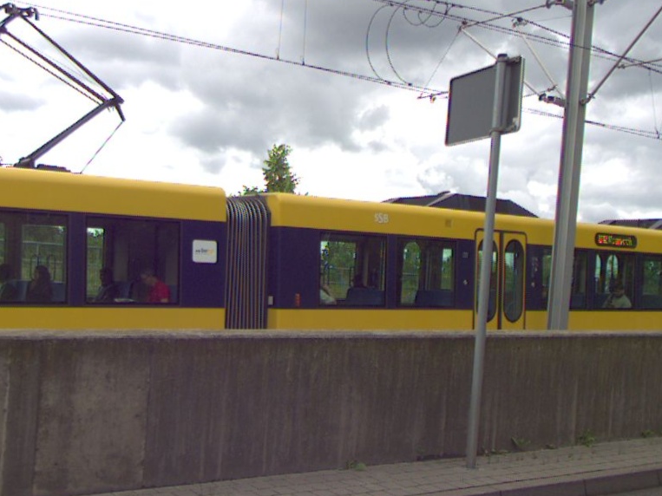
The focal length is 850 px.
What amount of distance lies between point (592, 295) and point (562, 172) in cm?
363

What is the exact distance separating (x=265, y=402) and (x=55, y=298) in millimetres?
5267

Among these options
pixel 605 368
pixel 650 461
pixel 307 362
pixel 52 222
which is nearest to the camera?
pixel 307 362

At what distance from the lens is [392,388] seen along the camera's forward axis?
7.24 m

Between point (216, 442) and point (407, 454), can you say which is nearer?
point (216, 442)

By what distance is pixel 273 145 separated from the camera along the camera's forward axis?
28.5m

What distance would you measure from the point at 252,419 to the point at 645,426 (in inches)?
196

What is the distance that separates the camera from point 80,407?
17.9ft

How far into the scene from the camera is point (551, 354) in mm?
8527

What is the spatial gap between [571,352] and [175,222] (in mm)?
7397

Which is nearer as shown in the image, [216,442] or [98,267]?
[216,442]

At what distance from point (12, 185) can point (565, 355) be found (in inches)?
263

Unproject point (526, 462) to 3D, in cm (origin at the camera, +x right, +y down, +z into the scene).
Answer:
(162, 175, 747)

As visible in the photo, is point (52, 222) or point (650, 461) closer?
point (650, 461)

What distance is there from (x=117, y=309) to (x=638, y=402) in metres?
6.36

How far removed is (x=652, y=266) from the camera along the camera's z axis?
20.0 meters

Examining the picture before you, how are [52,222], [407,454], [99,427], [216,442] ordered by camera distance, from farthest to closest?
[52,222] > [407,454] > [216,442] > [99,427]

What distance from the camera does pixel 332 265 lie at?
45.1 feet

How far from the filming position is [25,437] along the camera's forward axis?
5192mm

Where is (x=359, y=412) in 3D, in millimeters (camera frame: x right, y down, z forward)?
(218, 1284, 6985)

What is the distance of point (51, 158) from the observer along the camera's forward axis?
11.5 m

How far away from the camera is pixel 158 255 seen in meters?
14.2

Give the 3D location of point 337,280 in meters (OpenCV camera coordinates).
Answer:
(0.08, 0.50, 13.81)
